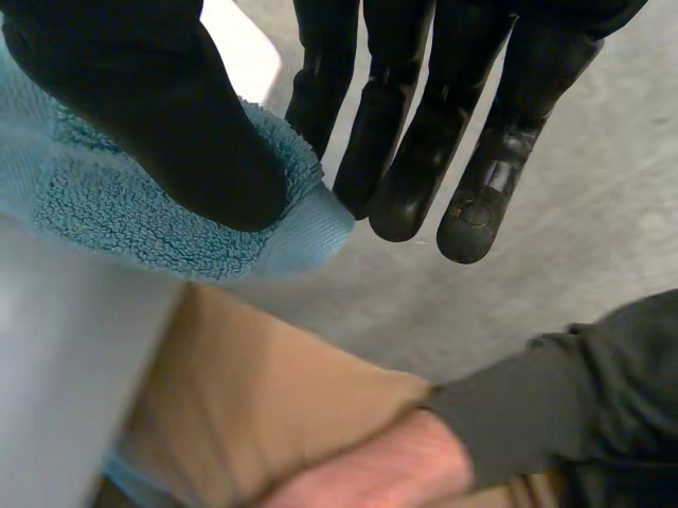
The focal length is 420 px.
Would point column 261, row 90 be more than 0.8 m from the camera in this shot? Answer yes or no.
No.
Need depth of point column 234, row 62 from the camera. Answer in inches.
About 17.4 in.
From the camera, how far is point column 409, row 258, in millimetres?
About 820 mm.
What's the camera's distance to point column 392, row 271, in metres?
About 0.834 m.
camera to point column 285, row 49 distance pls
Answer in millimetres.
About 590 mm.
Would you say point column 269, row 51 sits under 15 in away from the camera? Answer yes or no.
No.
